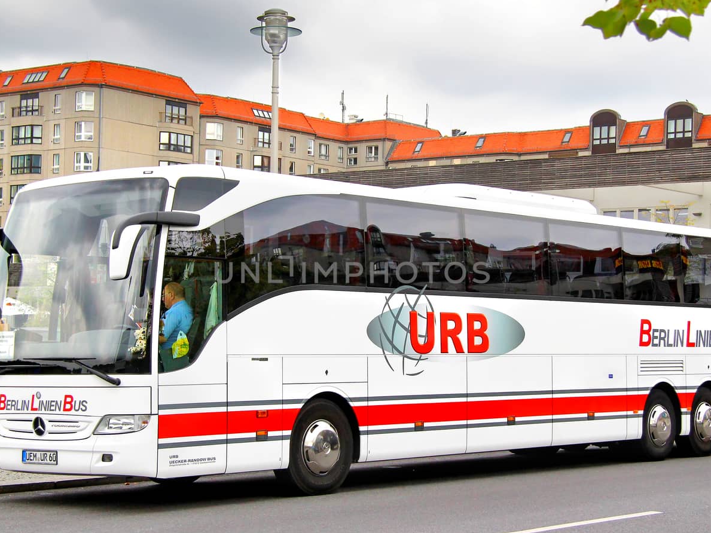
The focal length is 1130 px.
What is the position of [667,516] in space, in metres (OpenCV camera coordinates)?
(3.08, 2.47, 11.20)

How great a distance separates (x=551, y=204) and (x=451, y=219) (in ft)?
8.39

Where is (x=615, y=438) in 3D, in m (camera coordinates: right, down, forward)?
(3.89, 2.57, 16.92)

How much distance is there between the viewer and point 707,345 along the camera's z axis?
18.9 m

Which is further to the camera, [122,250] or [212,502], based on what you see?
[212,502]

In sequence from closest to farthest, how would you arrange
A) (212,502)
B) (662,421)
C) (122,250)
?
1. (122,250)
2. (212,502)
3. (662,421)

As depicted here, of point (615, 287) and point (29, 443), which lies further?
point (615, 287)

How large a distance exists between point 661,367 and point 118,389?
990cm

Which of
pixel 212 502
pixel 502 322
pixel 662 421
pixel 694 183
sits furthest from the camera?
pixel 694 183

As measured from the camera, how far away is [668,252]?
18151 millimetres

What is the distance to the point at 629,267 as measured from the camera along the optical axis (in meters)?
17.4

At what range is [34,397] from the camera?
37.2 ft

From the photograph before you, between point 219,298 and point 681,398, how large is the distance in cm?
959

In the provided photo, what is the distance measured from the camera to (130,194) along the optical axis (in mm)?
11655

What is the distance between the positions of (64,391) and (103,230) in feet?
5.56

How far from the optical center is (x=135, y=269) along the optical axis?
11.2 meters

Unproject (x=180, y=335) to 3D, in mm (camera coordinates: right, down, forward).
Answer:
(-1752, 693, 11341)

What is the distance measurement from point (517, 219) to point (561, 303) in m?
1.44

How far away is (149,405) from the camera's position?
1099cm

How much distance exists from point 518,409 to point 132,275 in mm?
6345

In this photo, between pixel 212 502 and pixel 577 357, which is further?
pixel 577 357

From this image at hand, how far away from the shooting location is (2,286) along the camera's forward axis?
11.9m

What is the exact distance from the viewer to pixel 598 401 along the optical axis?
16700 mm
